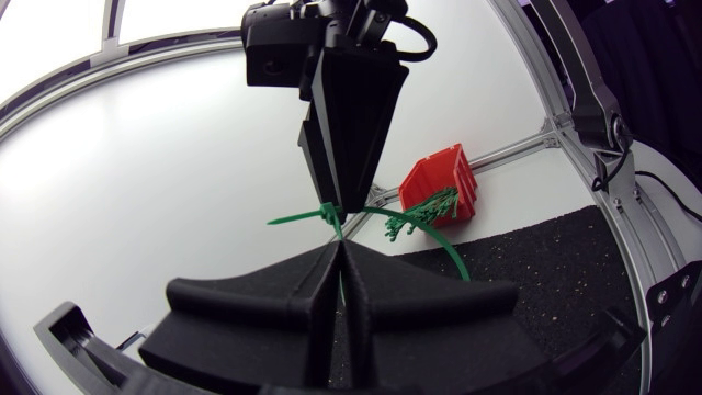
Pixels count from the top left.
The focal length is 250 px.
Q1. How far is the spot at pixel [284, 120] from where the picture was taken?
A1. It's roughly 80.8 centimeters from the lens.

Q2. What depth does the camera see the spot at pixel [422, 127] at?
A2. 75.9 centimeters, roughly.

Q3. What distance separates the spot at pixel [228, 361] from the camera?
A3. Somewhere near 2.8 centimeters.

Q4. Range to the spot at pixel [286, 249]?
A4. Maybe 66.9 centimeters.

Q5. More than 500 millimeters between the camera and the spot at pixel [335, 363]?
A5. No.

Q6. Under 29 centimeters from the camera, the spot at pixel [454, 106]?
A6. No.

